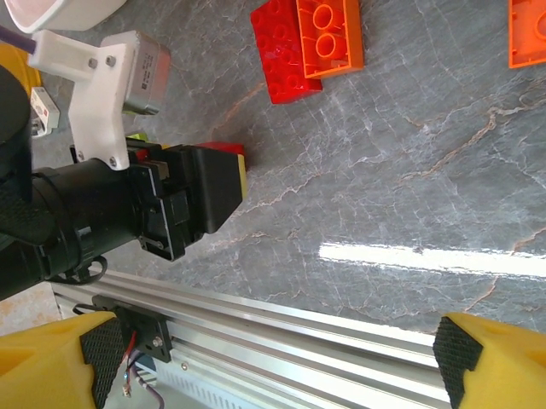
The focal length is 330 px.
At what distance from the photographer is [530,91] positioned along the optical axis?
0.537ft

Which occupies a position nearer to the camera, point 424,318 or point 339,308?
point 424,318

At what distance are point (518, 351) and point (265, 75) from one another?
8.25 inches

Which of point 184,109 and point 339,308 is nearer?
point 339,308

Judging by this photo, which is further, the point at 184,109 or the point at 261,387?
the point at 261,387

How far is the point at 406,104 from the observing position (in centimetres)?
19.9

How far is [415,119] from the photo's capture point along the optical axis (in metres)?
0.198

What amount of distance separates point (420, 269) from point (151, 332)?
0.377m

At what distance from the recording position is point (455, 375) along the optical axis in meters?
0.084

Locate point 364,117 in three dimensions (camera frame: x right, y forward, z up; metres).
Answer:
(0.057, 0.216, 0.055)

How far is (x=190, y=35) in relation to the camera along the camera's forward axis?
0.950 ft

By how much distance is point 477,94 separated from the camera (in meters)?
0.177

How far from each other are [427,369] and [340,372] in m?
0.076

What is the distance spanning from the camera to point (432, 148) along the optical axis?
0.197 m

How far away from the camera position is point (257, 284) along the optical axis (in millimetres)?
317

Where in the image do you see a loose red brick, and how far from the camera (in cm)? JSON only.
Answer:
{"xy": [281, 60], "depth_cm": 21.9}

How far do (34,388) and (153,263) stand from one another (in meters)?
0.381

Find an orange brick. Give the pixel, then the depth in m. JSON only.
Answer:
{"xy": [328, 35], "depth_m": 0.195}

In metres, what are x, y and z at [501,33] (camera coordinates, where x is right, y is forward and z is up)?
(0.112, 0.165, 0.084)
